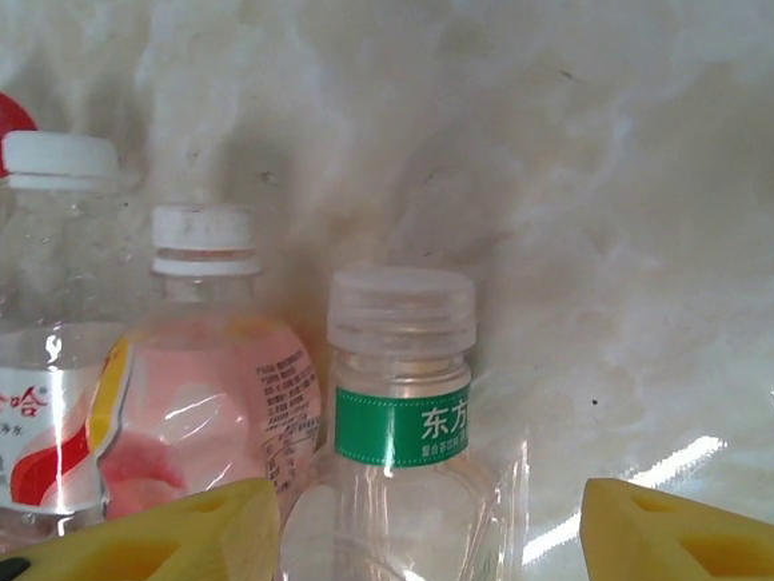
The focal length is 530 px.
Which direction, left or right, must x grow across the image so that the red cap @ (x=14, y=115) gets a smaller x than the white cap @ (x=414, y=313)? Answer: right
If the photo were rotated 90 degrees clockwise, would the red cap @ (x=14, y=115) appear below or above the bottle @ (x=390, y=536)? Answer: above
Counting pixel rows from the top of the image, which of the red cap @ (x=14, y=115) or the bottle @ (x=390, y=536) has the lower row index? Answer: the red cap
